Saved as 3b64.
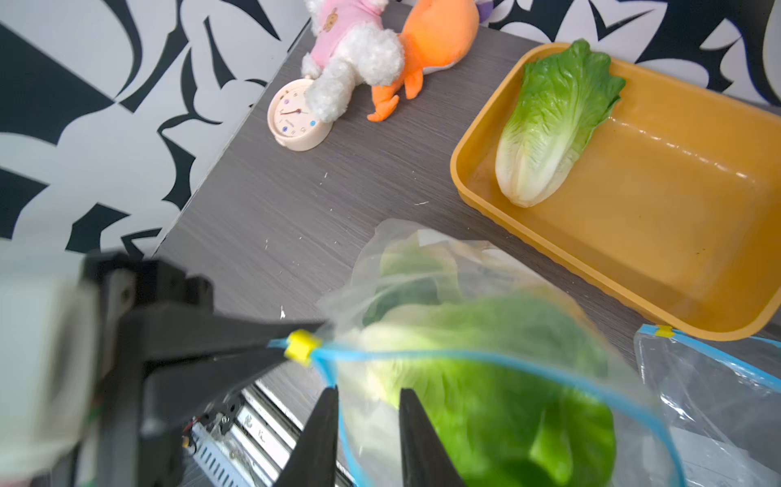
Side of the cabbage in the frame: right.
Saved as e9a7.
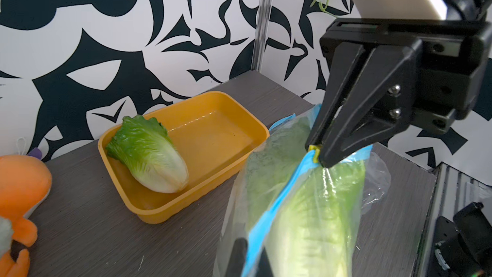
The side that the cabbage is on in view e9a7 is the left.
